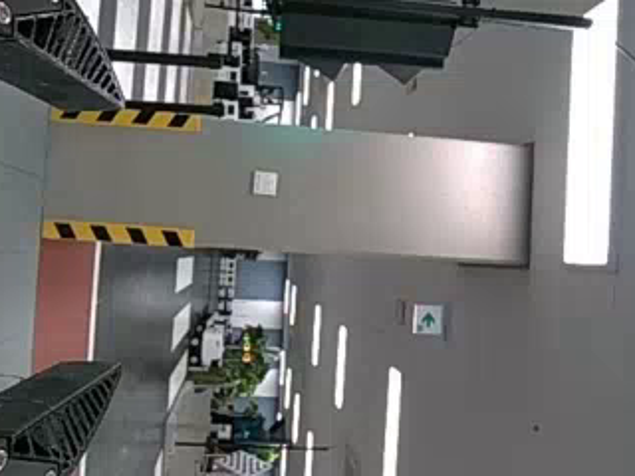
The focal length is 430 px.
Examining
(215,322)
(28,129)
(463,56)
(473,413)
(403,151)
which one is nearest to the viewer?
(28,129)

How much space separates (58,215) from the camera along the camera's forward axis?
2.130 metres

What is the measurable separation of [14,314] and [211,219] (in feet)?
3.427

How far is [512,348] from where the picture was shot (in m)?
2.626

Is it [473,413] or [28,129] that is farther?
[473,413]

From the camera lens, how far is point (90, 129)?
2174 millimetres

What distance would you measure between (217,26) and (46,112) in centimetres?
600.6

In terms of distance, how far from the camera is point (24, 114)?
1.908 meters

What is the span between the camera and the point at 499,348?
2.758 meters

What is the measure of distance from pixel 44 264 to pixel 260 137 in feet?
4.782

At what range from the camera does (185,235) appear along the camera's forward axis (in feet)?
7.329

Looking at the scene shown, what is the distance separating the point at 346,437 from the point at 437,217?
4.694 meters

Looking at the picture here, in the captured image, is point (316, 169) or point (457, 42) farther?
point (457, 42)

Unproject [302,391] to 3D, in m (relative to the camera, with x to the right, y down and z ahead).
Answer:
(-0.324, 3.186, 8.882)

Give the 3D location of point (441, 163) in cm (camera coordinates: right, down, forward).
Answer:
(69.0, -41.9, 247.4)

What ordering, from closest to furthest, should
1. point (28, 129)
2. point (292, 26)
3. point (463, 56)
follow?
point (292, 26), point (28, 129), point (463, 56)

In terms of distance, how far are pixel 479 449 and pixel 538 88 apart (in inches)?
90.04

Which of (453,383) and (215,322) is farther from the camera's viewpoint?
(215,322)

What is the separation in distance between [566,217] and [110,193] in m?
2.334

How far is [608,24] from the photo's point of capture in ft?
6.746

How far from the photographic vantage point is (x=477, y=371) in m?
2.993

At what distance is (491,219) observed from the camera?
8.211 feet

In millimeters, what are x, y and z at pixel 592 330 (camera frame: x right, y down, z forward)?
(1251, 423, 2060)
